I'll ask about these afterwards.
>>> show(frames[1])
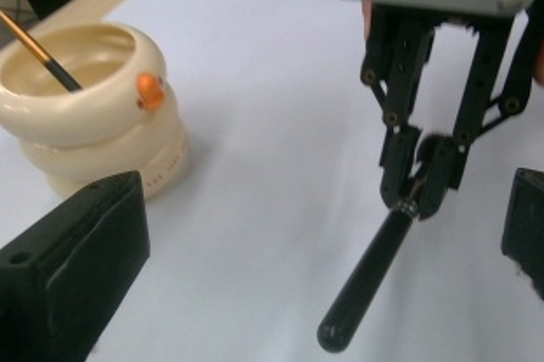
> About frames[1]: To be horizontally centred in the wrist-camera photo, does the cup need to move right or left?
right
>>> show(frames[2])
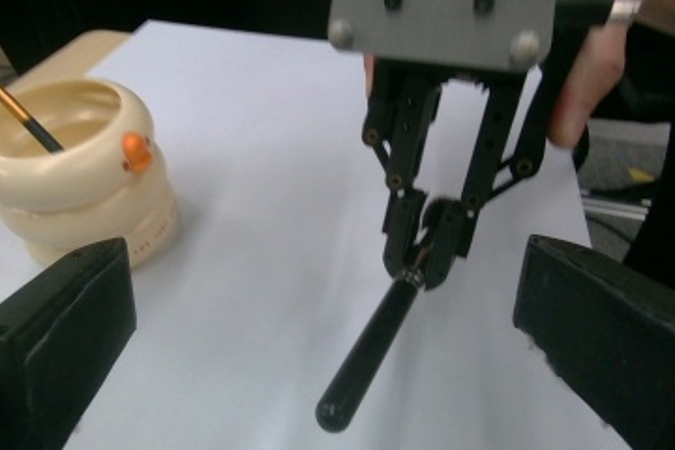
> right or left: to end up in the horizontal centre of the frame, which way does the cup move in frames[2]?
right
